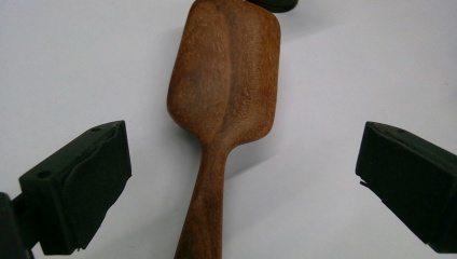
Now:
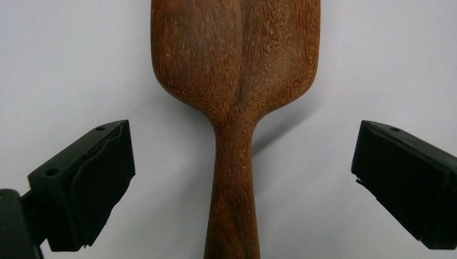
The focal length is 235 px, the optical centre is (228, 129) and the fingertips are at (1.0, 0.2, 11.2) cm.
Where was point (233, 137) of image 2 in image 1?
[214, 154]
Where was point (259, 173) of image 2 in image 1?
[227, 195]
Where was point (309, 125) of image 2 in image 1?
[267, 165]
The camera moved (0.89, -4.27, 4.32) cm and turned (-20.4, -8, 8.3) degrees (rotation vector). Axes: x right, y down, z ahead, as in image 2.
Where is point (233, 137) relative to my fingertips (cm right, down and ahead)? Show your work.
In image 1: (214, 154)
Lens distortion: small
Without the rotation = (214, 154) rotated by (20.4, 8, -8.3) degrees = (245, 68)
Shift in y = 68 − 137 = -69 px
Pixels from centre = 68 − 129 = -61 px
Depth = (focal length × move down − pixels from centre × move ahead) / shift = (235 × (-4.27) − (-61) × 4.32) / (-69) = (-1003.45 − (-263.52)) / (-69) = -739.93 / (-69) = 10.7 cm
Right of the camera = (x − centre x) × depth / focal length = (233 − 228) × 10.7 / 235 = 0.2 cm
Down from the camera = (y − centre y) × depth / focal length = (137 − 129) × 10.7 / 235 = 0.4 cm
Offset = (right, down, depth) − fingertips = (0.2, 0.4, 10.7) − (1.0, 0.2, 11.2) = (-0.8, 0.2, -0.5) cm
Between the fingers? yes
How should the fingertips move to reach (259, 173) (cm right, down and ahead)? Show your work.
In image 1: (227, 195)
Lens distortion: small
Without the rotation = (227, 195) rotated by (20.4, 8, -8.3) degrees = (263, 107)
Shift in y = 107 − 173 = -66 px
Pixels from centre = 107 − 129 = -22 px
Depth = (focal length × move down − pixels from centre × move ahead) / shift = (235 × (-4.27) − (-22) × 4.32) / (-66) = (-1003.45 − (-95.04)) / (-66) = -908.41 / (-66) = 13.8 cm
Right of the camera = (x − centre x) × depth / focal length = (259 − 228) × 13.8 / 235 = 1.8 cm
Down from the camera = (y − centre y) × depth / focal length = (173 − 129) × 13.8 / 235 = 2.6 cm
Offset = (right, down, depth) − fingertips = (1.8, 2.6, 13.8) − (1.0, 0.2, 11.2) = (0.8, 2.4, 2.6) cm
Between the fingers? no
